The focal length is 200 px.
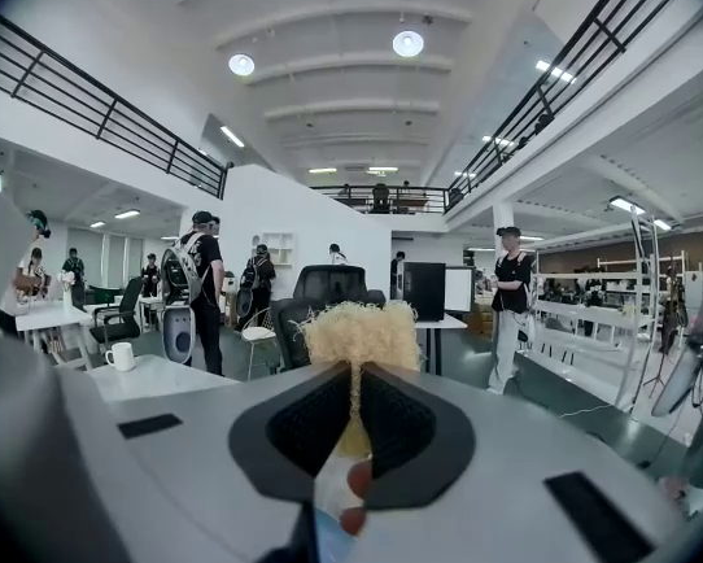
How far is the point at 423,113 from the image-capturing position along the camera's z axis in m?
4.415

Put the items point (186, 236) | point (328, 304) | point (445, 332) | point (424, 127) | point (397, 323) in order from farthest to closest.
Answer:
point (424, 127)
point (445, 332)
point (186, 236)
point (328, 304)
point (397, 323)

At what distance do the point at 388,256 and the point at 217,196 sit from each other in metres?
4.234

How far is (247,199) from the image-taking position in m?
3.758

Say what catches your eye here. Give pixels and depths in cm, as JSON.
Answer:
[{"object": "yellow sponge", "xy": [359, 334], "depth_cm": 10.3}]

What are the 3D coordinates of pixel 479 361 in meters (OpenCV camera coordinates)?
(1.677, 1.091, 2.230)

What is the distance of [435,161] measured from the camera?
5.451 meters

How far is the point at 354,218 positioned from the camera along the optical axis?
3.634m

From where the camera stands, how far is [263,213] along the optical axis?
12.194ft

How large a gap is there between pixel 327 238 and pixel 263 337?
2343mm

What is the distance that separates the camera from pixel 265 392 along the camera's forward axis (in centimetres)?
7.5

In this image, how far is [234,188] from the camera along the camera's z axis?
3811mm

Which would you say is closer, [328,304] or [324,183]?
[328,304]

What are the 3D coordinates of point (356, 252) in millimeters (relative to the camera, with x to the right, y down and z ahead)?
(85, -551, 3637)

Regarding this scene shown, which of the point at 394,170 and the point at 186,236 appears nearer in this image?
the point at 186,236

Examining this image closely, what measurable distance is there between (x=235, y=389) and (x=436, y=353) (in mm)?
1754

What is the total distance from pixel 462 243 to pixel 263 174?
18.910 ft

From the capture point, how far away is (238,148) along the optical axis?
5.398m
